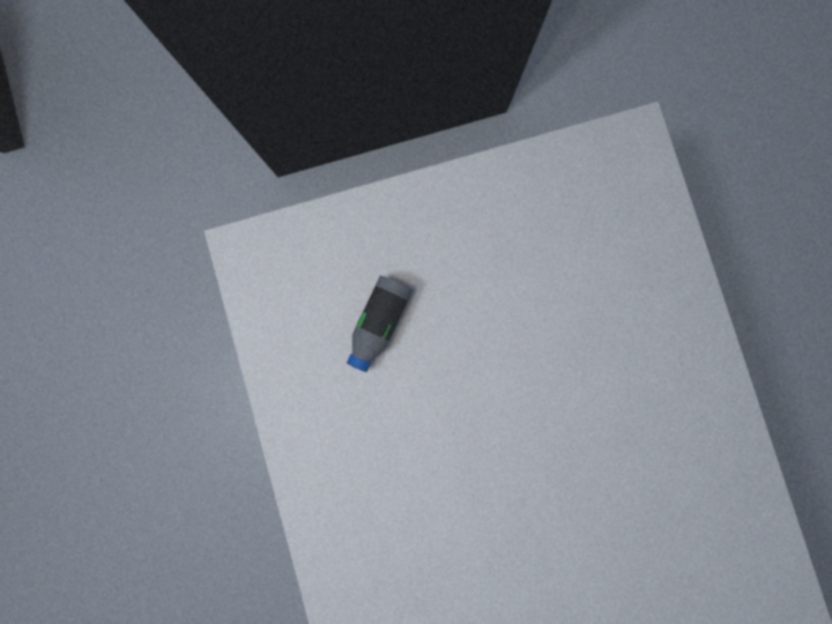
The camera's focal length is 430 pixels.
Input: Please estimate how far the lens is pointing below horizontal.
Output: Around 87°
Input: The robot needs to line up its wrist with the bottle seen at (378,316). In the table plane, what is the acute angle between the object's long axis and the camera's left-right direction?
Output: Around 65°
